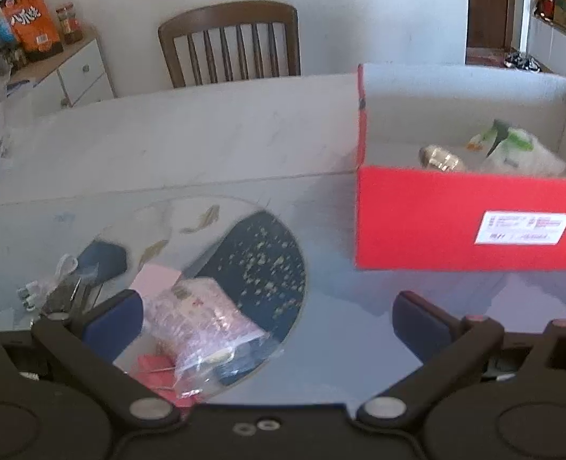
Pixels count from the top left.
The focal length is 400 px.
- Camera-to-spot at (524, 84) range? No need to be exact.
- 38 centimetres
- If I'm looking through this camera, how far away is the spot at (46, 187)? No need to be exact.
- 50 centimetres
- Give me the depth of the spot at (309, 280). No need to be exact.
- 34 centimetres
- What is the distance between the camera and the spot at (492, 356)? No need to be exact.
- 8 centimetres
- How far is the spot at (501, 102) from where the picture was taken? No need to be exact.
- 41 centimetres
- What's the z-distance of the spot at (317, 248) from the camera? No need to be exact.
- 37 centimetres
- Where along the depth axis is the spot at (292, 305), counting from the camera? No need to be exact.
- 33 centimetres
